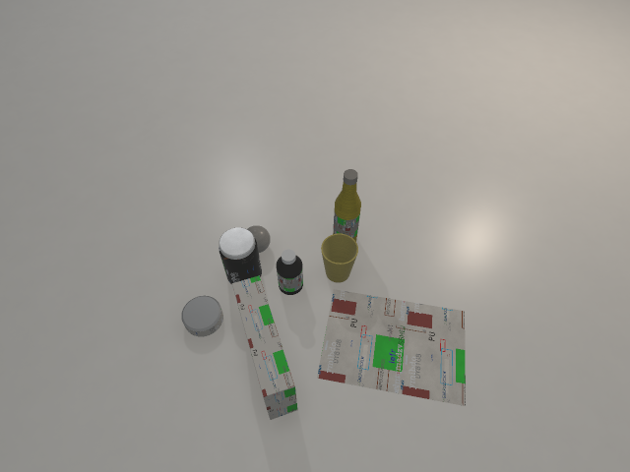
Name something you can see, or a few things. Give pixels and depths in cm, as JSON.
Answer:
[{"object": "cup", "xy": [340, 254], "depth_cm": 104.4}, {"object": "bottle", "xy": [347, 206], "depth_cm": 97.2}]

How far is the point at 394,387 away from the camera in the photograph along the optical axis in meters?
0.892

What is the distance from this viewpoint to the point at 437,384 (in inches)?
35.28

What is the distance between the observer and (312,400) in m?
0.878

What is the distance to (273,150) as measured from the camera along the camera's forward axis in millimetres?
1299

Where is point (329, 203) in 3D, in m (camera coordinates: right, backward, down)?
(0.038, -1.181, -0.088)

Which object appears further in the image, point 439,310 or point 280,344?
point 439,310

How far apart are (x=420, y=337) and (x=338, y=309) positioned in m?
0.188

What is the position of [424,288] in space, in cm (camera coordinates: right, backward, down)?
(25.4, -102.8, 12.2)

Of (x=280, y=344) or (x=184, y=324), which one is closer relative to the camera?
(x=280, y=344)

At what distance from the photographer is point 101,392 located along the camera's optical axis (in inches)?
34.87

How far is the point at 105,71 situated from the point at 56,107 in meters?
0.222

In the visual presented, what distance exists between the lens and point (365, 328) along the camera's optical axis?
968 mm

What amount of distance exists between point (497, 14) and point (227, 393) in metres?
1.737

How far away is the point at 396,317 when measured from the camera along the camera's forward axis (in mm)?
985

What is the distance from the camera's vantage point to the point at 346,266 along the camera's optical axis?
966 mm

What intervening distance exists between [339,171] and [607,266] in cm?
70.8

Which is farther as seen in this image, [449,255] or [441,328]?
[449,255]
